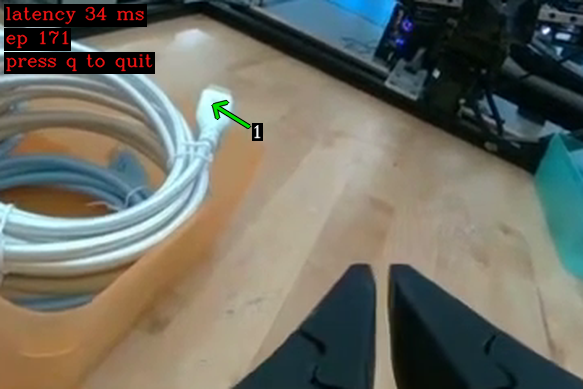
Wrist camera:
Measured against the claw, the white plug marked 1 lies left.
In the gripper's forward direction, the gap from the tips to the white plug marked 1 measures 19.2 cm.
